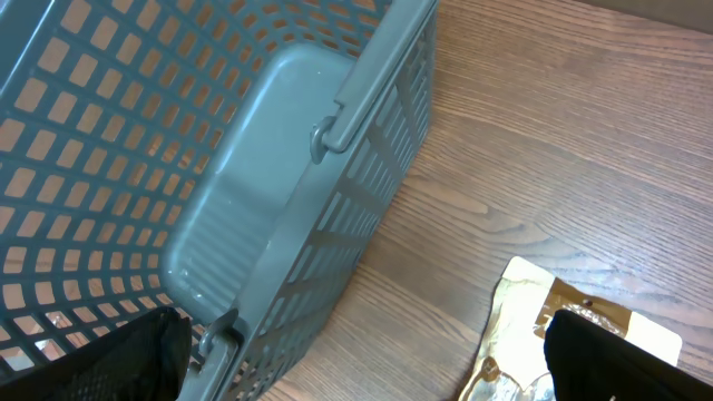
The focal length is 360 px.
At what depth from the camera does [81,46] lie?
0.278m

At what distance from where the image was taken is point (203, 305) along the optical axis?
0.449m

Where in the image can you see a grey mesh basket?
[280, 167]

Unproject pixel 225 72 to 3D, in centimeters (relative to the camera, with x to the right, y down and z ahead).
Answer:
(-15.2, -14.7, 41.1)

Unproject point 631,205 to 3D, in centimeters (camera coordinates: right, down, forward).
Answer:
(26.9, 0.4, 35.3)

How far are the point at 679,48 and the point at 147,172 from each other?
569mm

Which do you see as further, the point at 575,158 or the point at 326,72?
the point at 326,72

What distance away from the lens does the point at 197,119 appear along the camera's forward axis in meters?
0.411

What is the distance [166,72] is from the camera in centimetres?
34.9

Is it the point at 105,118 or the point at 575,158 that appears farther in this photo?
the point at 575,158

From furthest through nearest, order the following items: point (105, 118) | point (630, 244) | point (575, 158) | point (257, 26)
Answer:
point (257, 26) > point (575, 158) > point (630, 244) > point (105, 118)

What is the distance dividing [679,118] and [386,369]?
393 mm

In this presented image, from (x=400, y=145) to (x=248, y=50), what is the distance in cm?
24.6

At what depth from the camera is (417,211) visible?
41.1 centimetres

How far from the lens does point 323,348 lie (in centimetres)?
41.6

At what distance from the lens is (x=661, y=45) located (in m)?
0.370

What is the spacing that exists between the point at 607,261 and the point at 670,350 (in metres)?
0.087

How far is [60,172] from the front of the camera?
12.29 inches
